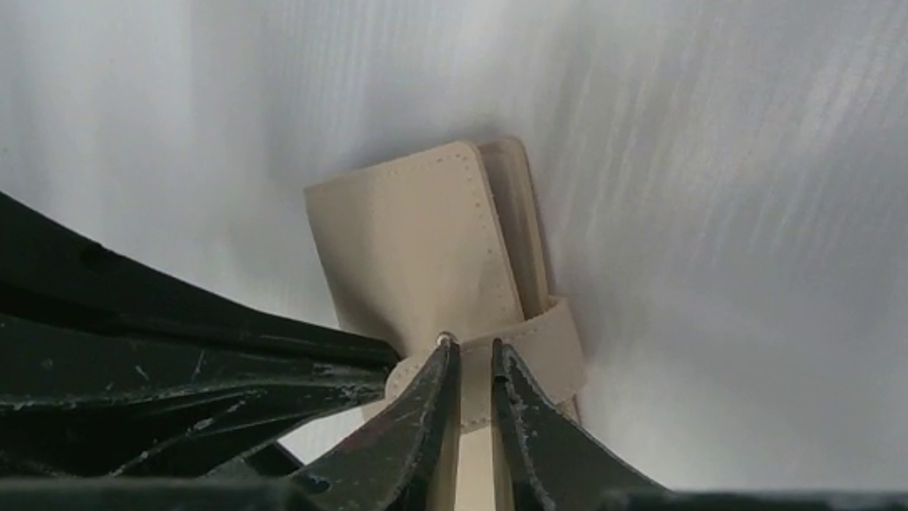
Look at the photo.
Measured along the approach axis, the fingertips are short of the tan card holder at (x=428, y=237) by 0.036 m.
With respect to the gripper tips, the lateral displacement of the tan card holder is 0.013 m left.
